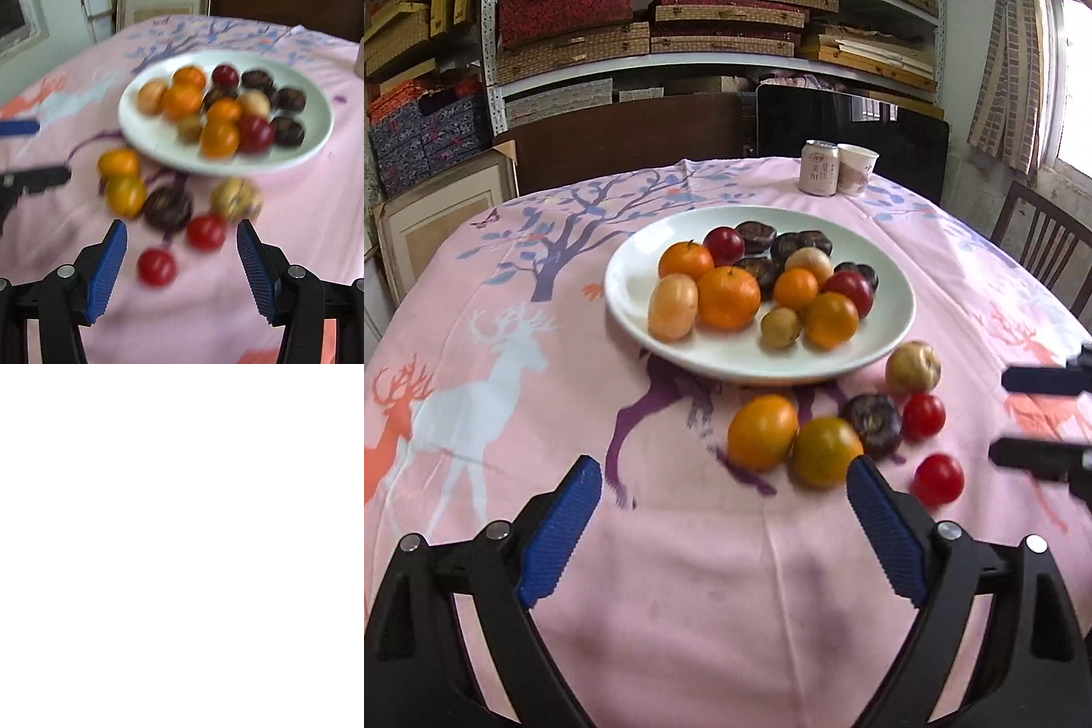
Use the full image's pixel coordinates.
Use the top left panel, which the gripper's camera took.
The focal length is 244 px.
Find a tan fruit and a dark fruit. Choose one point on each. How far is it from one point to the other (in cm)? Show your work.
Tan fruit: pixel (235, 200), depth: about 17.5 cm
Dark fruit: pixel (168, 209), depth: about 19.2 cm
Gap across the image: about 5.1 cm
Depth gap = 19.2 - 17.5 = 1.7 cm
Straight-line distance = sqrt(gap across the image^2 + depth gap^2) = sqrt(5.1^2 + 1.7^2) = 5.4 cm
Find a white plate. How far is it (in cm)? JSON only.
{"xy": [319, 127], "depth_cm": 23.4}
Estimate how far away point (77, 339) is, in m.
0.048
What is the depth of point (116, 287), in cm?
16.3
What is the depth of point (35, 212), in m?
0.217
